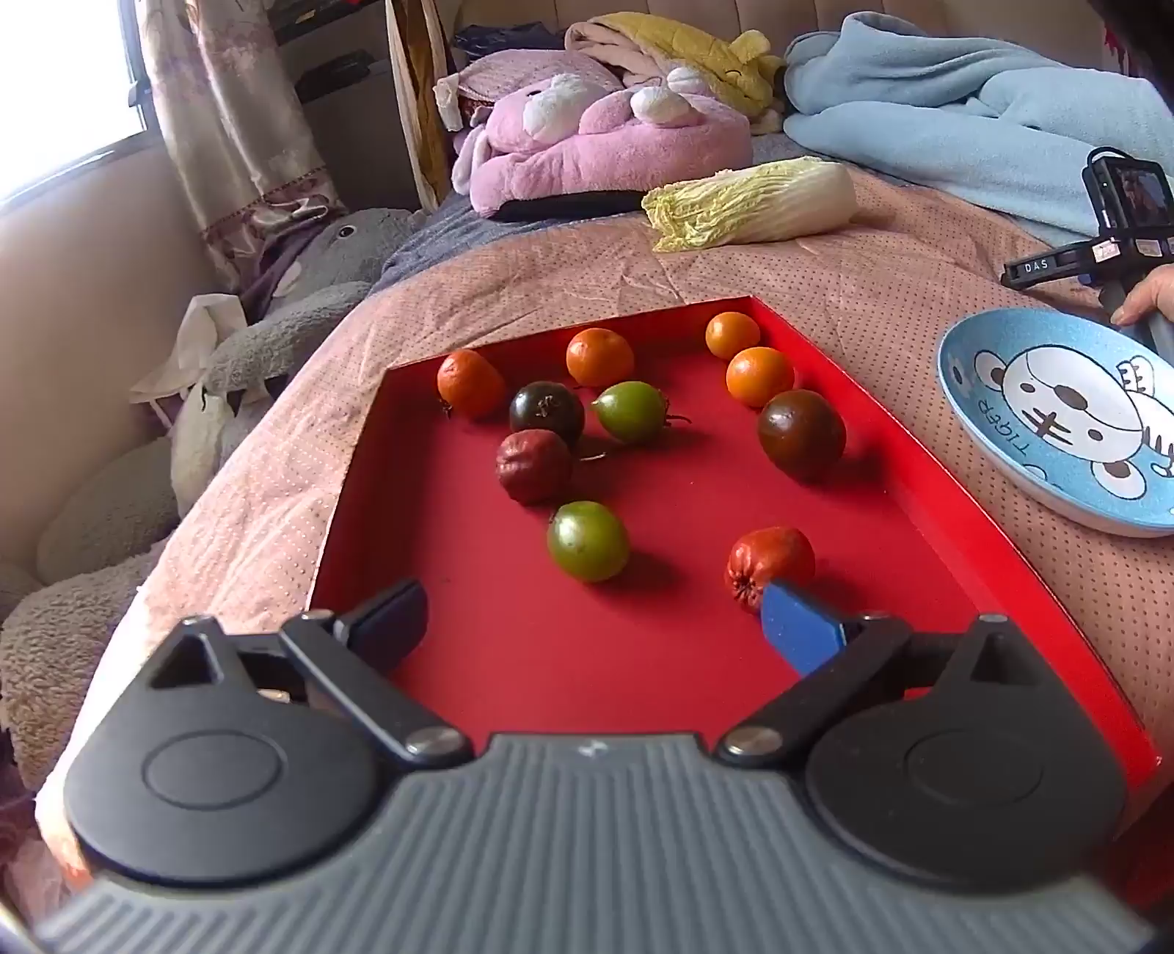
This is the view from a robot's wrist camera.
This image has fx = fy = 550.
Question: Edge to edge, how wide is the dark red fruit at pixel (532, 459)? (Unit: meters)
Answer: Maybe 0.034 m.

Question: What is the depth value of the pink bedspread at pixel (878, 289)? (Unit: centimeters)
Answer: Roughly 35.6 cm from the viewpoint.

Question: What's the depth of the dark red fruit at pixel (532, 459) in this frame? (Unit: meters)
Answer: I'd say 0.241 m.

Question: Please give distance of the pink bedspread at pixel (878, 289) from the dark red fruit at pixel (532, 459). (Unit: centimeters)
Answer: approx 29.3 cm

